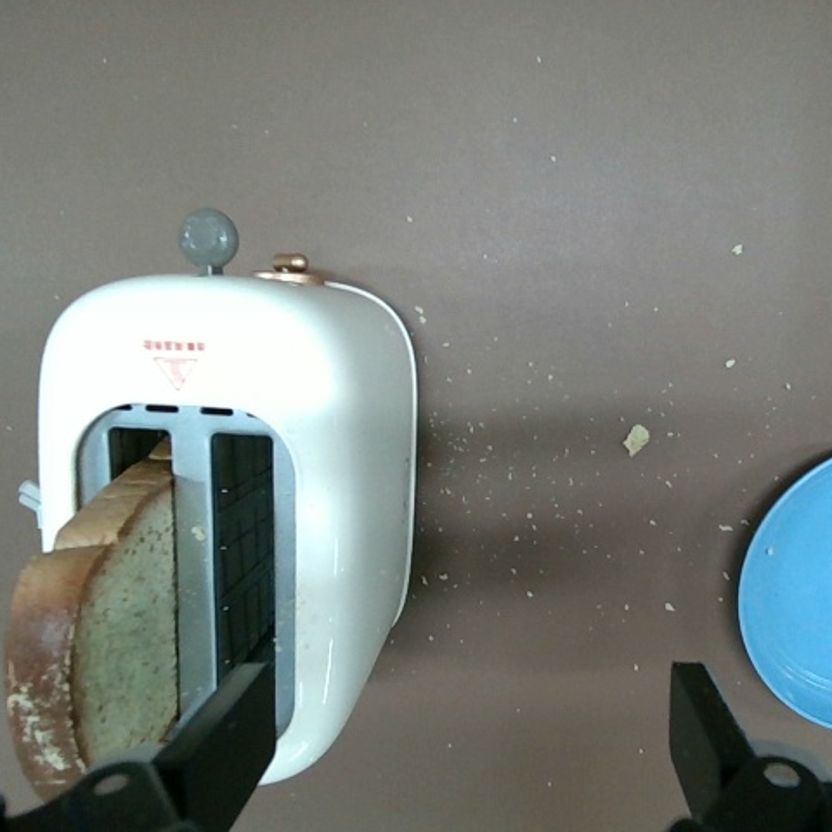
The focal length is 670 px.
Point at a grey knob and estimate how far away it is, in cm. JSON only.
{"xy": [208, 236], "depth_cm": 26.9}
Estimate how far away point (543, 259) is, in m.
0.409
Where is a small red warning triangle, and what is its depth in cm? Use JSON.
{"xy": [175, 364], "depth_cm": 25.7}
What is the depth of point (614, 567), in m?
0.441
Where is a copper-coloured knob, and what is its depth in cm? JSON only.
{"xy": [290, 264], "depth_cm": 36.0}
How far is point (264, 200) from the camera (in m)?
0.403
